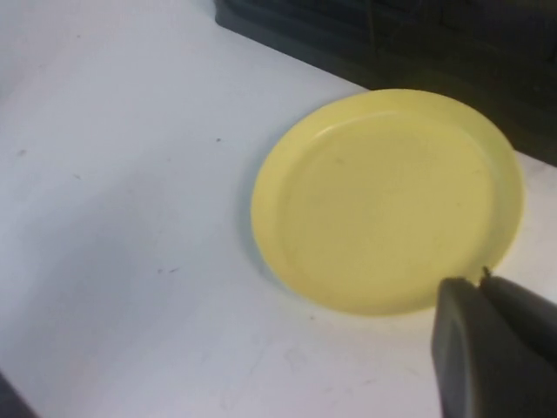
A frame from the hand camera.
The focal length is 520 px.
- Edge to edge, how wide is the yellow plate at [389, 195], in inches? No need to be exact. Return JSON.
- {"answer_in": 8}
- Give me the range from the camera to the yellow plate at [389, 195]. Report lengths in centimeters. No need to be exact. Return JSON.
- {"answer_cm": 39}
